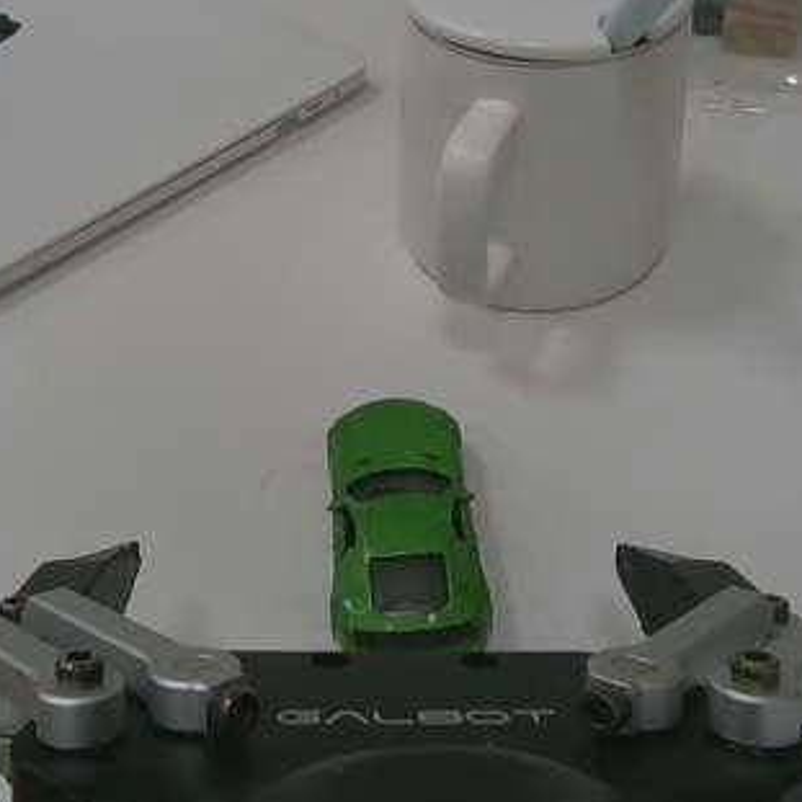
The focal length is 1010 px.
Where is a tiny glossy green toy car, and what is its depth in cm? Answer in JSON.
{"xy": [401, 519], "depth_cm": 24.8}
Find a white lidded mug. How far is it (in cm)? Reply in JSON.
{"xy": [547, 109], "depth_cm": 27.5}
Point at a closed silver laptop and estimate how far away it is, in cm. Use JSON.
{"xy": [11, 86], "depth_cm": 43.2}
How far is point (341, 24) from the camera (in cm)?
47.0
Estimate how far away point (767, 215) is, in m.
0.354
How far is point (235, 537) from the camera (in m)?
0.276
